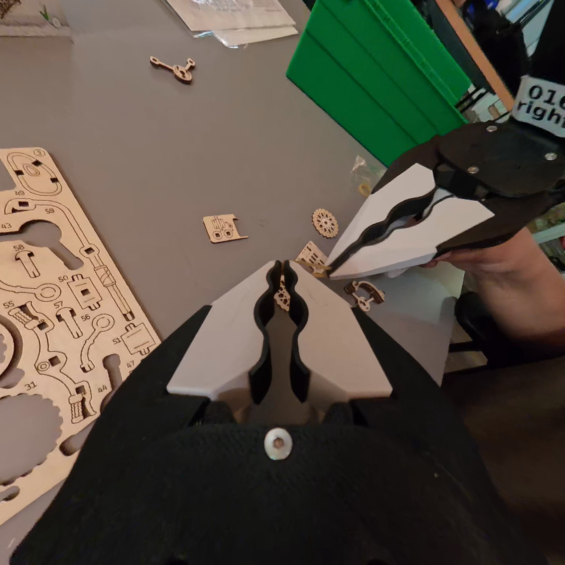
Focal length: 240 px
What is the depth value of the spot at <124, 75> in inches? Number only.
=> 7.3
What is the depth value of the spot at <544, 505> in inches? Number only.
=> 5.9
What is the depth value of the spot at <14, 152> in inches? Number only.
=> 5.2
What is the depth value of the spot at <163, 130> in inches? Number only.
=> 7.4
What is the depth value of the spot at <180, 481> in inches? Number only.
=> 1.8
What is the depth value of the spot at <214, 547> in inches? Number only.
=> 1.5
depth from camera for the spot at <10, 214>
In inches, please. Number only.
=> 4.8
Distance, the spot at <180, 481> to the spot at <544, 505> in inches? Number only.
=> 9.4
